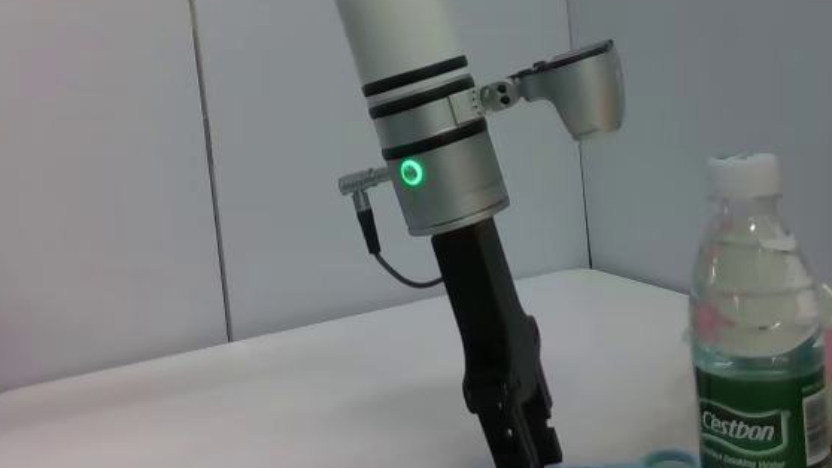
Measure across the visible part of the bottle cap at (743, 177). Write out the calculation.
Physical size ~ 2.0 cm
Opposite edges: (742, 155), (745, 199)
Apparent size = sqrt((745 - 742)**2 + (199 - 155)**2) = 44 px
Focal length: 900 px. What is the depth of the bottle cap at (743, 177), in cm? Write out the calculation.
Depth = focal length * physical size / apparent size = 900 * 2.0 / 44 = 40.9 cm
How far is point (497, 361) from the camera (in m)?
0.458
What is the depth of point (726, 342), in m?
0.418
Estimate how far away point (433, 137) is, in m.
0.444
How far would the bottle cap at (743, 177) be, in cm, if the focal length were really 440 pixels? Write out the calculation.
Depth = focal length * physical size / apparent size = 440 * 2.0 / 44 = 20.0 cm
